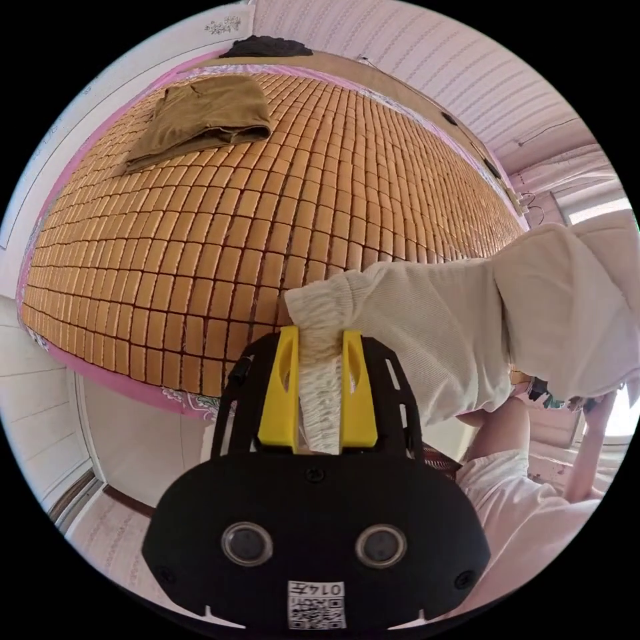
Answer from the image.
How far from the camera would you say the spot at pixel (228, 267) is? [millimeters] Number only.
188

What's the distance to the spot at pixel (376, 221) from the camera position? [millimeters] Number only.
252

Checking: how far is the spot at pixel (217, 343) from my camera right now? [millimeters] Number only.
180

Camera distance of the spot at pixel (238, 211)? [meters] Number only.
0.191

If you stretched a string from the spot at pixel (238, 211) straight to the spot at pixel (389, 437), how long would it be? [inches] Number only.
10.2

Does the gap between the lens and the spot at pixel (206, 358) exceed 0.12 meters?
yes

